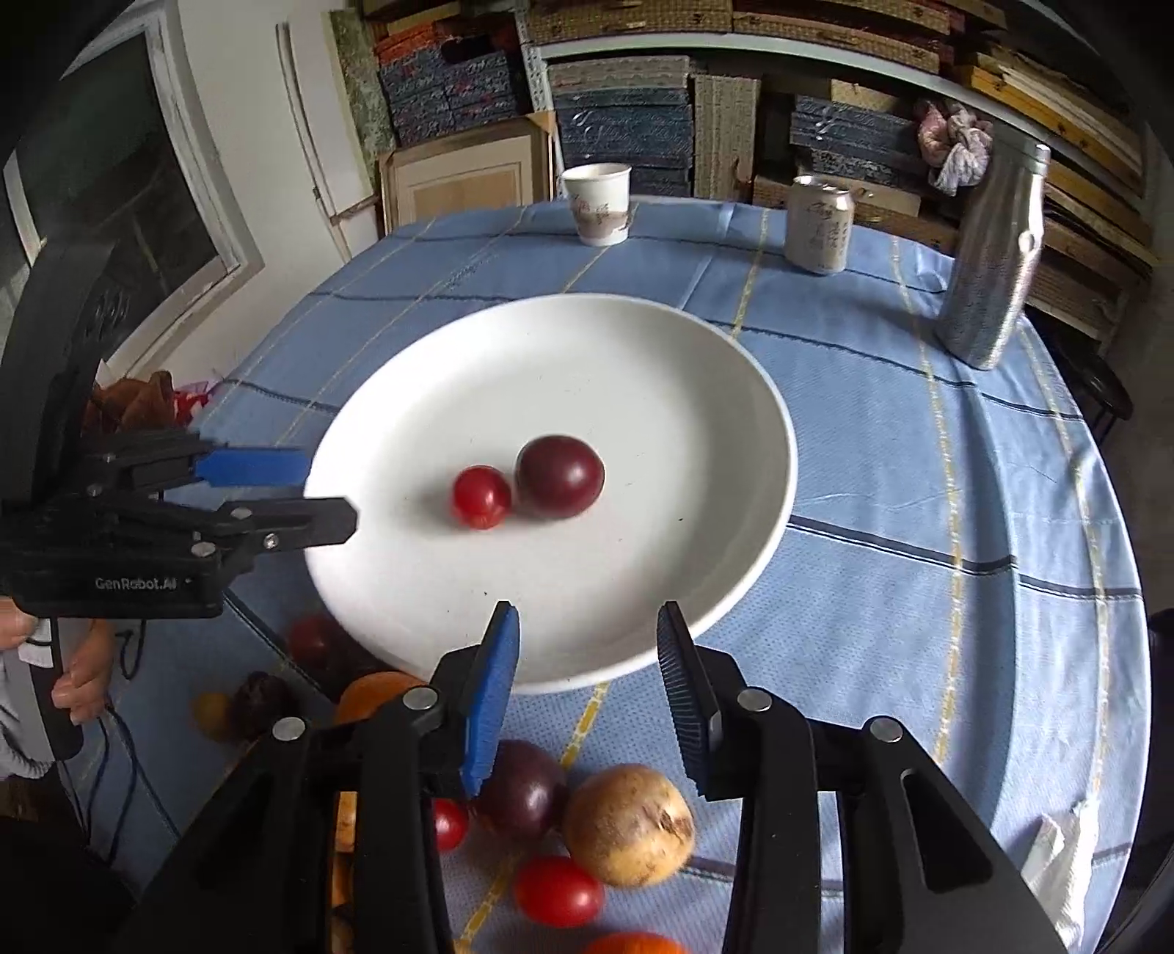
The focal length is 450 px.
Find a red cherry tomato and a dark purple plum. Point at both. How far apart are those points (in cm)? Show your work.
Red cherry tomato: at (481, 497), depth ≈ 20.0 cm
Dark purple plum: at (560, 475), depth ≈ 19.5 cm
Gap across the image ≈ 3.7 cm
Depth gap = 20.0 − 19.5 = 0.5 cm
Straight-line distance = √(gap across the image² + depth gap²) = √(3.7² + 0.5²) = 3.7 cm
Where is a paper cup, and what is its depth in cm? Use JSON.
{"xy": [599, 201], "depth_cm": 38.6}
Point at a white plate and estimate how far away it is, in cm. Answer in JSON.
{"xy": [587, 352], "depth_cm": 28.7}
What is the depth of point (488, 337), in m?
0.295
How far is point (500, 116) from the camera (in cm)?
100.6
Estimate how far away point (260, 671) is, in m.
0.192
